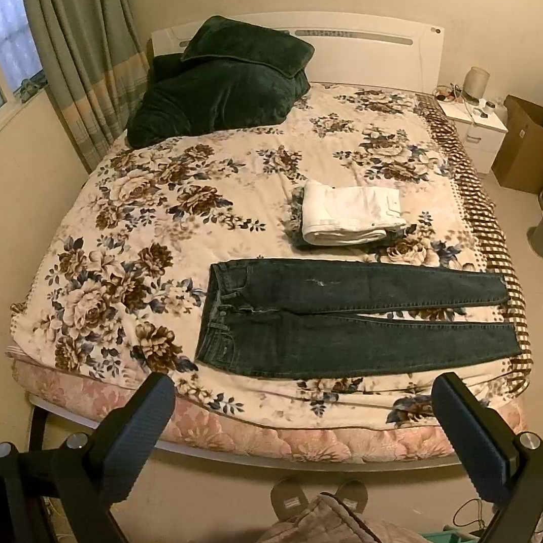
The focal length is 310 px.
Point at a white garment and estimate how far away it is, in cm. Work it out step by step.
Position in the image: (338, 216)
Endpoints: (302, 211), (405, 221)
Span in the image = sqrt((405 - 302)**2 + (221 - 211)**2) = 103 px
Real span ~ 30.3 cm
Distance from the camera = focal length * real span / span in the image = 310 * 30.3 / 103 = 91.2 cm
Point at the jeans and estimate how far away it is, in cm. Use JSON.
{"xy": [273, 317], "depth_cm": 81.9}
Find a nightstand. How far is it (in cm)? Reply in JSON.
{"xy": [481, 136], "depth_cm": 159.2}
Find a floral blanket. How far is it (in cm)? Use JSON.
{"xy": [112, 307], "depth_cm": 83.1}
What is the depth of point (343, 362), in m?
0.760
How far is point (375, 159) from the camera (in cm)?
119.6
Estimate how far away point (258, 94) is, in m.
1.253
